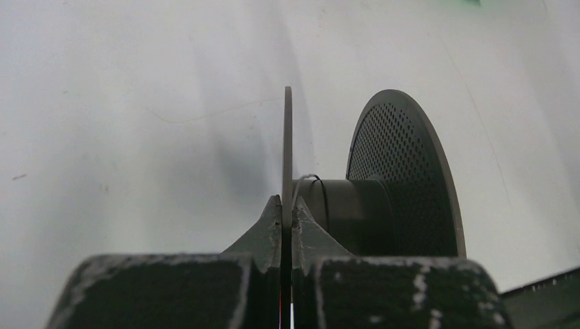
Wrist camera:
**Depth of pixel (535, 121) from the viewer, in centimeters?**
43.4

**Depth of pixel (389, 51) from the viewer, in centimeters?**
42.2

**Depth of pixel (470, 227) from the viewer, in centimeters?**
38.9

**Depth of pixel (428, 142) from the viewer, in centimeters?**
13.0

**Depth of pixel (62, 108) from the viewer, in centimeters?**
34.4

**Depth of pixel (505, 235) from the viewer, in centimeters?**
39.4

